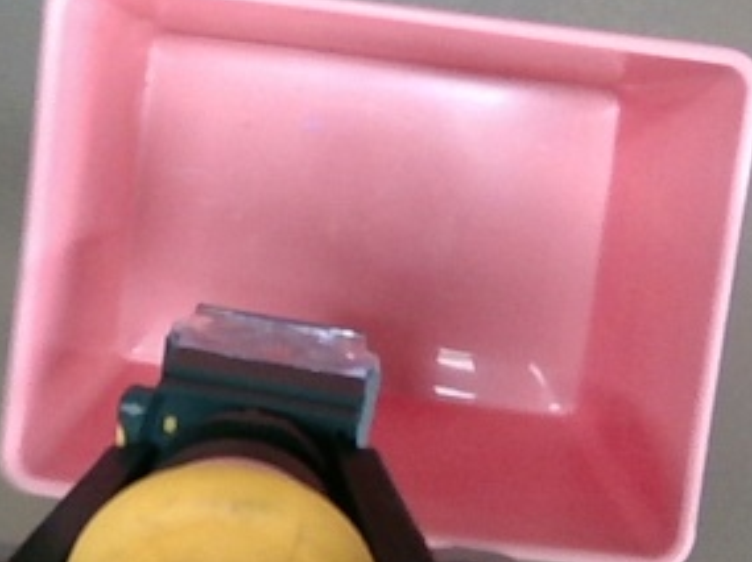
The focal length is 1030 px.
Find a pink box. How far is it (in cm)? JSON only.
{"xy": [505, 199], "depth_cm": 27.3}
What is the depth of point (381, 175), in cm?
27.3
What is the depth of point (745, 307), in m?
0.277
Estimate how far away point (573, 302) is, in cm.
27.5
